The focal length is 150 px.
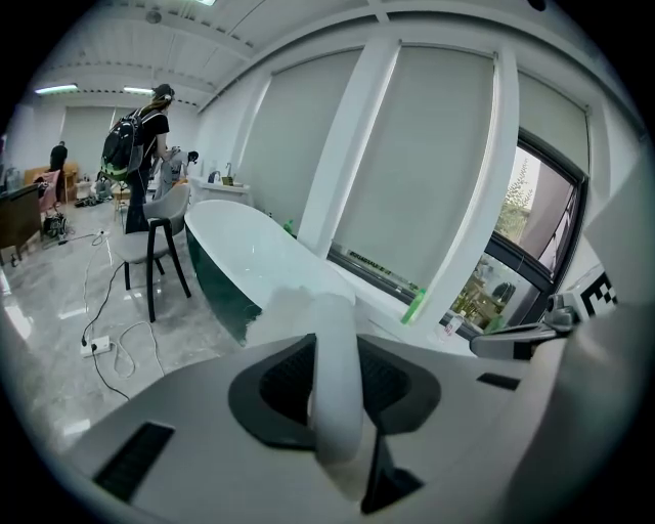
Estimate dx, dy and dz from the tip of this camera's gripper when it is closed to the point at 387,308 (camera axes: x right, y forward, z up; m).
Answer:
(0.366, 0.787, -0.245)

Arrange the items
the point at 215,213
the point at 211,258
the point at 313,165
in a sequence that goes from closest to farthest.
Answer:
the point at 211,258 < the point at 215,213 < the point at 313,165

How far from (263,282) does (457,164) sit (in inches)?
57.96

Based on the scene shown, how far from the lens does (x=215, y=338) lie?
2.468 ft

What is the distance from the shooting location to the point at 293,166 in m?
1.270

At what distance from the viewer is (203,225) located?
0.845m

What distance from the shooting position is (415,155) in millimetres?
768

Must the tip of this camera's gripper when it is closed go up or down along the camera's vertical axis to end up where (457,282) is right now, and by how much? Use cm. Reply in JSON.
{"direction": "down", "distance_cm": 5.5}

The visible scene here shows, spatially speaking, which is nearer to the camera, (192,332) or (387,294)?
(192,332)

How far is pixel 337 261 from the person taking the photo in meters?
1.292

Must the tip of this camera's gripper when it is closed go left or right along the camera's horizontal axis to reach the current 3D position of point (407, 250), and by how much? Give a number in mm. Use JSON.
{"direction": "right", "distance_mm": 494}

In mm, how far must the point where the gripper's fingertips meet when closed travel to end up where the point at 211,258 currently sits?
692

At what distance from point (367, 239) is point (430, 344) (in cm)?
75.2

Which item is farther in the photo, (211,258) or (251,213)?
(251,213)

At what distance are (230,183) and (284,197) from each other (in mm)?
546

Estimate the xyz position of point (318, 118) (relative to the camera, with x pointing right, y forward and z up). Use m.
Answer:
(-0.070, 1.062, 1.242)

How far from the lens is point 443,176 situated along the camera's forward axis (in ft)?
2.318

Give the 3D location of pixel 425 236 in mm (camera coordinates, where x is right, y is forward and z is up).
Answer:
(586, 825, 141)

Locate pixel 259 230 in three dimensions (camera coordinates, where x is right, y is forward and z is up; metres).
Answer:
(-0.540, 1.168, 0.239)

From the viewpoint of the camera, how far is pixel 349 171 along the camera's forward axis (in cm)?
95.4

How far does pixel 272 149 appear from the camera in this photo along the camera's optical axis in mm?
1394

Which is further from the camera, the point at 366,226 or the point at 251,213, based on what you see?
the point at 251,213

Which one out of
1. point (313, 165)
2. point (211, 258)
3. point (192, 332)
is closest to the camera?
point (211, 258)

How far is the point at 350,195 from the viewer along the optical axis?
3.444ft

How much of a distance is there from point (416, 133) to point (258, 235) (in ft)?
4.371

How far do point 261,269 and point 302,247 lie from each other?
369mm

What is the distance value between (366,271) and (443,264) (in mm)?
570
